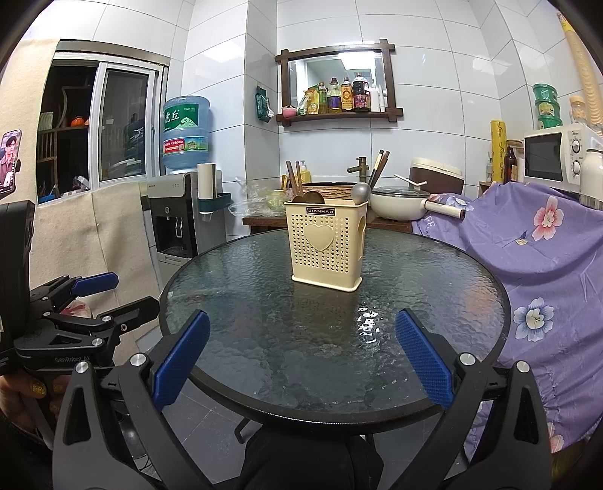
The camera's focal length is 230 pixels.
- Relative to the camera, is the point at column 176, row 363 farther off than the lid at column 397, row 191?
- no
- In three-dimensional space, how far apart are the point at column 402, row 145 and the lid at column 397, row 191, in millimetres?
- about 479 millimetres
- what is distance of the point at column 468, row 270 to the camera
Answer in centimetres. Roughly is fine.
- about 45 centimetres
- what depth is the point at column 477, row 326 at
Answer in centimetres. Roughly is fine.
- about 26 centimetres
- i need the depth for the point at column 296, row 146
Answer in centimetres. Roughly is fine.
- about 140 centimetres
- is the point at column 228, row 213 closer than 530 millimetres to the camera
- no
